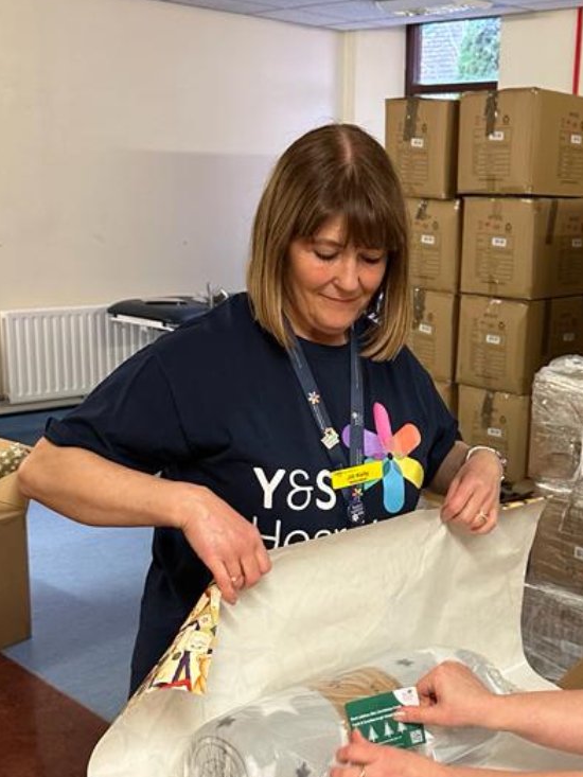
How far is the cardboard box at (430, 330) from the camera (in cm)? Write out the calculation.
Opposite edges: (440, 291), (436, 381)
Actual size: about 36.3 cm
Apparent size = sqrt((440 - 436)^2 + (381 - 291)^2) = 90 px
Focal length: about 1070 px
Distance = focal length * actual size / apparent size = 1070 * 36.3 / 90 = 431.6 cm
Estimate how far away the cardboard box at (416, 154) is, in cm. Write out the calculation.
Opposite edges: (422, 97), (423, 199)
Actual size: about 40.4 cm
Apparent size = sqrt((423 - 422)^2 + (199 - 97)^2) = 102 px
Distance = focal length * actual size / apparent size = 1070 * 40.4 / 102 = 423.8 cm
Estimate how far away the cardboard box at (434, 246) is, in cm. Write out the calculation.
Opposite edges: (434, 199), (431, 291)
Actual size: about 36.6 cm
Apparent size = sqrt((434 - 431)^2 + (291 - 199)^2) = 92 px
Distance = focal length * actual size / apparent size = 1070 * 36.6 / 92 = 425.7 cm
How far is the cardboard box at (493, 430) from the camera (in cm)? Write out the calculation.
Opposite edges: (508, 392), (508, 481)
Actual size: about 34.7 cm
Apparent size = 481 - 392 = 89 px
Distance = focal length * actual size / apparent size = 1070 * 34.7 / 89 = 417.2 cm
